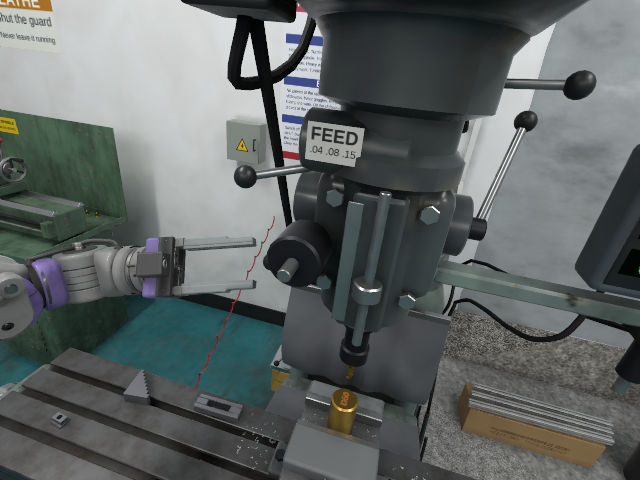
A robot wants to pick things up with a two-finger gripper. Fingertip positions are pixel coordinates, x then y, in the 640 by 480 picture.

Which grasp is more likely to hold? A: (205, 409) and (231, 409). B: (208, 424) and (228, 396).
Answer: B

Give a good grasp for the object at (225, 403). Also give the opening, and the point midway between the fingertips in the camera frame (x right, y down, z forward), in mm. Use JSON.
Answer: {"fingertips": [[211, 422], [224, 397]], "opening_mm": 61, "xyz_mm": [-216, 360, 707]}

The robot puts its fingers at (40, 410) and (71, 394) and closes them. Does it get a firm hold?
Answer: No

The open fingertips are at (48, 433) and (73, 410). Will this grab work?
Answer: Yes

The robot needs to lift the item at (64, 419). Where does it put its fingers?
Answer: [[44, 429], [76, 412]]

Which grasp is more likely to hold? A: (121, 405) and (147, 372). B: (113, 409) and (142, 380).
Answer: A

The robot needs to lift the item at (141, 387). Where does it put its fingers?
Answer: [[125, 406], [153, 380]]

